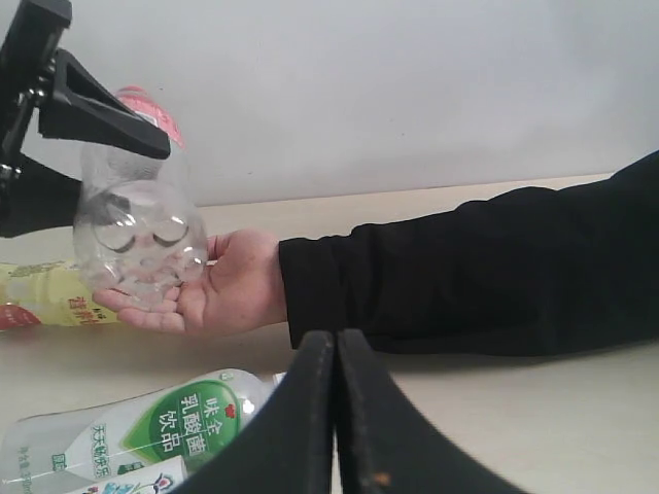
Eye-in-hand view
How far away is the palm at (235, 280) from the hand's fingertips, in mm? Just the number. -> 245
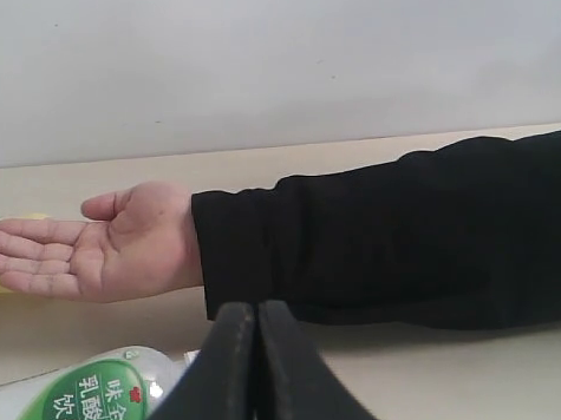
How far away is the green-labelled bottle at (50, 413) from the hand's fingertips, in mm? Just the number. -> 207
